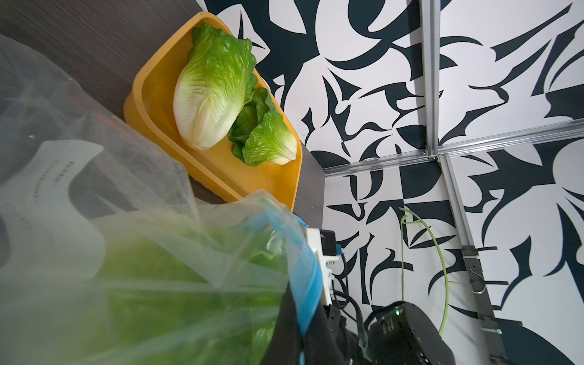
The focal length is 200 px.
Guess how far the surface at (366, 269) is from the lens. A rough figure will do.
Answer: 69 cm
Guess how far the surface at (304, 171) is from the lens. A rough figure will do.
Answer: 74 cm
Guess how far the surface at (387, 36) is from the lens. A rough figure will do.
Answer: 45 cm
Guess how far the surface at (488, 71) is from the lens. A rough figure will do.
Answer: 49 cm
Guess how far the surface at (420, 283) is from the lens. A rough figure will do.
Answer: 60 cm
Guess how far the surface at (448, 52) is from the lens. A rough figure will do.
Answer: 46 cm
